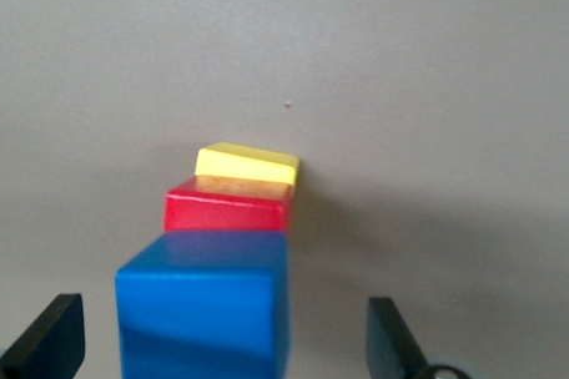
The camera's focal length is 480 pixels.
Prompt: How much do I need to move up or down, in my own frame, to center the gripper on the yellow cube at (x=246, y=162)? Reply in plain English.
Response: Aligning the fingers with the yellow cube at (x=246, y=162), as seen in the wrist camera, takes a vertical move of 3.6 centimetres up.

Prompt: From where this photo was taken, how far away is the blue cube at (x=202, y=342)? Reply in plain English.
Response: Relative to the camera, the blue cube at (x=202, y=342) sits at a depth of 13.5 centimetres.

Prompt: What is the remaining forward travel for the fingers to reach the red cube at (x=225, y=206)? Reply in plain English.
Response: Along where the gripper points, the separation between its tips and the red cube at (x=225, y=206) is 3.0 centimetres.

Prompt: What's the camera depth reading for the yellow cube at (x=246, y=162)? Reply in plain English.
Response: Along the camera's viewing axis, the yellow cube at (x=246, y=162) is 24.4 centimetres out.

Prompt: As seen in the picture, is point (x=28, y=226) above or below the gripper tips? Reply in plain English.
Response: In the picture, point (x=28, y=226) is above the gripper tips.

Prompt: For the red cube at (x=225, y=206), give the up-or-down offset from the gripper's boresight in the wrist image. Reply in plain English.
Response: To bring the jaws onto the red cube at (x=225, y=206) vertically in the wrist view, the gripper should travel 2.8 centimetres up.

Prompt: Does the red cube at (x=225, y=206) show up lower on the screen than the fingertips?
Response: No.

